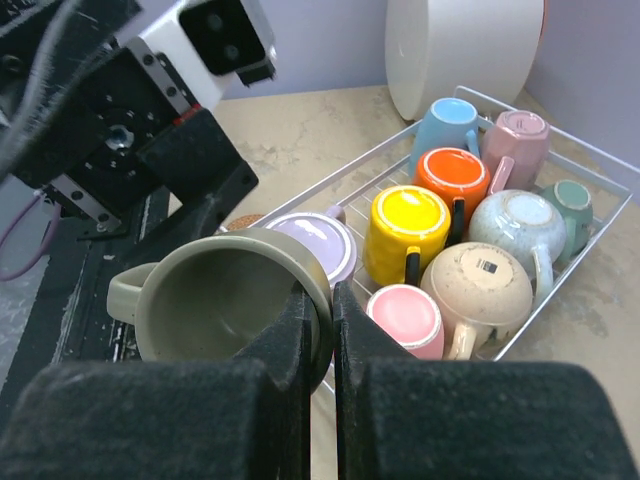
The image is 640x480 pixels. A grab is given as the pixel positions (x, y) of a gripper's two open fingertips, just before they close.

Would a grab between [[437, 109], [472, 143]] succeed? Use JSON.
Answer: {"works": true}

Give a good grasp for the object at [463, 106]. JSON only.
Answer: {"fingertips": [[413, 122], [486, 129]]}

